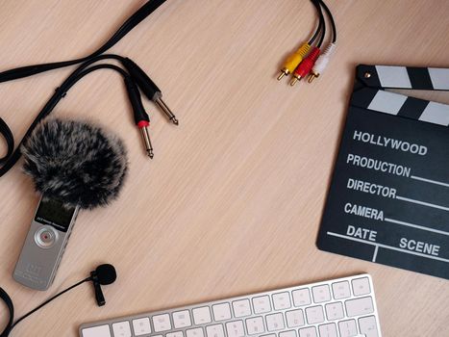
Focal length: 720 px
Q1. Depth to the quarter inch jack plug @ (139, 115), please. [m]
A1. 0.654 m.

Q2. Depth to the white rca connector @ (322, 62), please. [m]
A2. 0.667 m.

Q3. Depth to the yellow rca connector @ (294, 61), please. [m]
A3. 0.664 m.

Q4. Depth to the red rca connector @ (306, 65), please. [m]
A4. 0.666 m.

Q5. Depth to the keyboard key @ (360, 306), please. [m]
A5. 0.668 m.

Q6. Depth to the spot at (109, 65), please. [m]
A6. 0.663 m.

